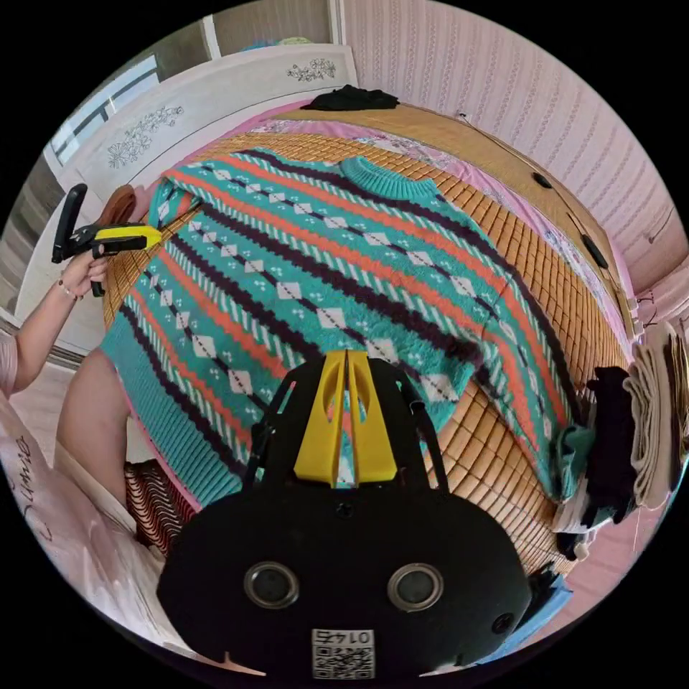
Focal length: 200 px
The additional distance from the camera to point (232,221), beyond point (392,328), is 0.064 meters.
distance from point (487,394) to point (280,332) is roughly 0.283 meters
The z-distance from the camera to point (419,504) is 0.044 meters.
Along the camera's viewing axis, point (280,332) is 0.238 meters out.
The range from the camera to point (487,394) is 0.228 meters.
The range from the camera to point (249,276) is 0.261 meters.
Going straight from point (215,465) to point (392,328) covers 0.279 meters.
